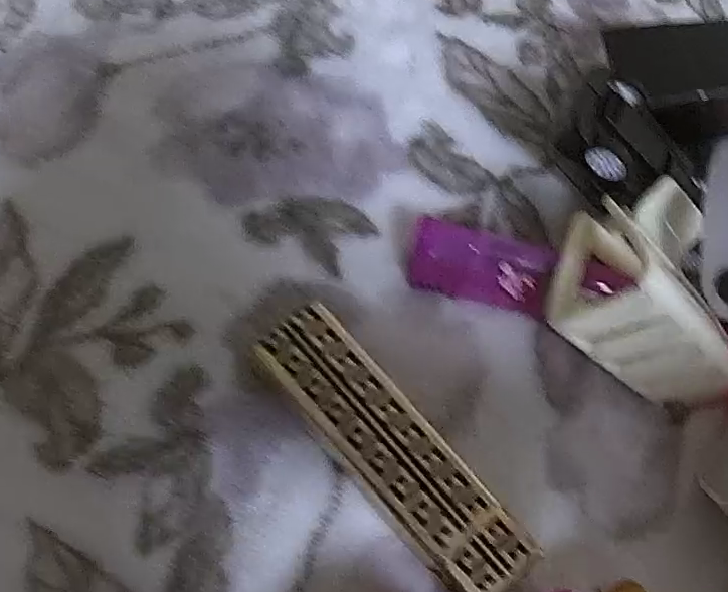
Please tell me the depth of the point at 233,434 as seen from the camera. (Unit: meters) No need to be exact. 0.14
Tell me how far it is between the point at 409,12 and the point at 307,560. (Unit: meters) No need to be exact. 0.19
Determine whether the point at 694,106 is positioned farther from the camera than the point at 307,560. yes
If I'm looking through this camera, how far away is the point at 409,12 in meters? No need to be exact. 0.21
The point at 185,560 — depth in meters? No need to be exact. 0.13
